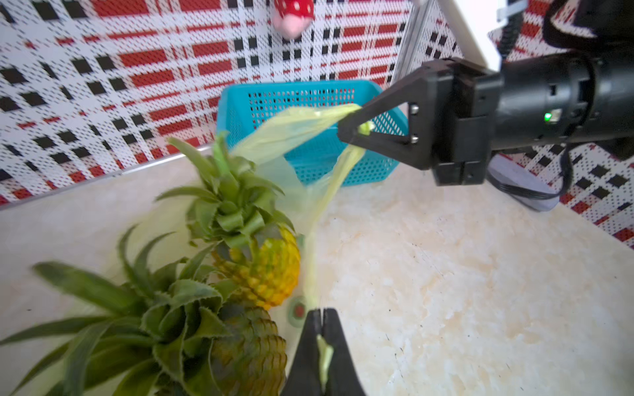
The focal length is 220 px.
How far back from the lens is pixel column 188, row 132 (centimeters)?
approximately 52.1 cm
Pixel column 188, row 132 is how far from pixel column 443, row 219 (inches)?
approximately 23.0 in
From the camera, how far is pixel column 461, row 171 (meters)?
approximately 0.157 m
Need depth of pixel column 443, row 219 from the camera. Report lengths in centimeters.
approximately 42.7 cm
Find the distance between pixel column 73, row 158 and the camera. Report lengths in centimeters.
approximately 42.7 cm
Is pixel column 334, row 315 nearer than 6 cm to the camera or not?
no
